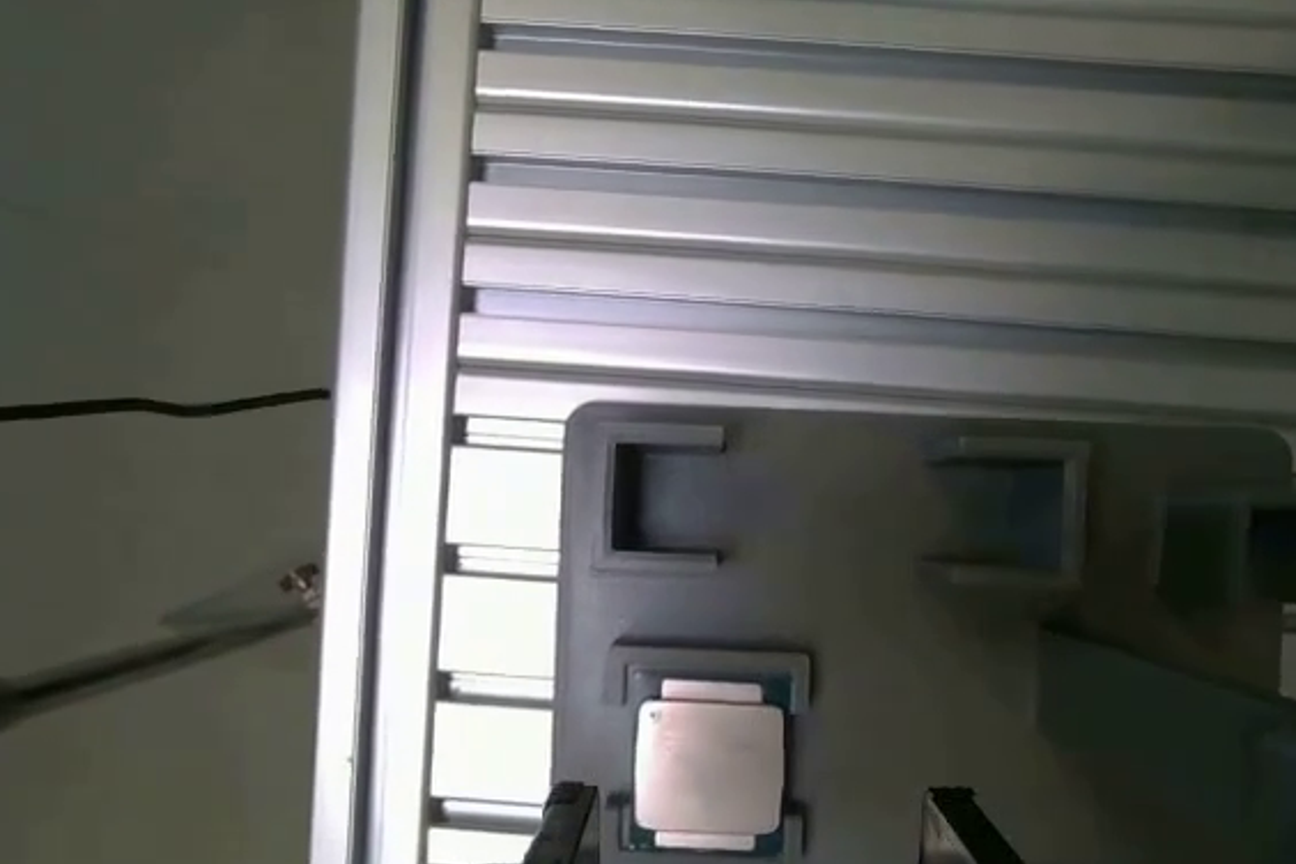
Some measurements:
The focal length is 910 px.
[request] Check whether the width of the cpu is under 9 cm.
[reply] Yes
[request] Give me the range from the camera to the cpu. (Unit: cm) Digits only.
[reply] 25.8
